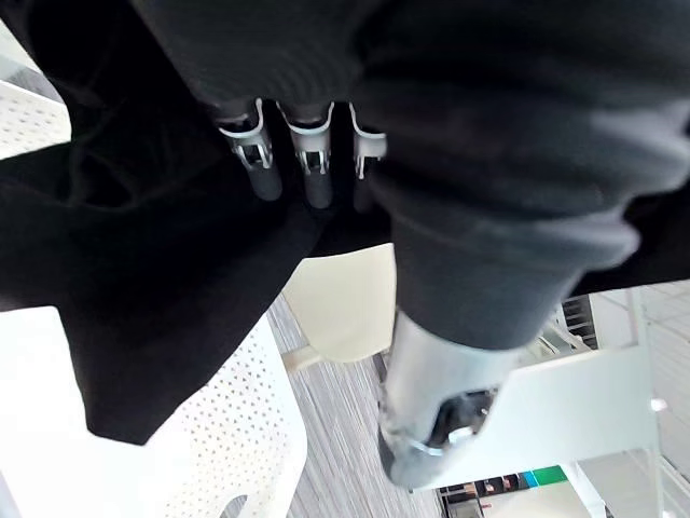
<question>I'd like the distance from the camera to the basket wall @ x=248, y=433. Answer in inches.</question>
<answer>12.4</answer>
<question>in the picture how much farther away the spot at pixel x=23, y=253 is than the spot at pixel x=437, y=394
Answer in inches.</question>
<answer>1.2</answer>
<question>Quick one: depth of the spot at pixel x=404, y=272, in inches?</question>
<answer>3.1</answer>
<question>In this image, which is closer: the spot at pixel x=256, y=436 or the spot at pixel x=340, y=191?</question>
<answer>spot at pixel x=340, y=191</answer>
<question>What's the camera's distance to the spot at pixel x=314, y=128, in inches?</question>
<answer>4.1</answer>
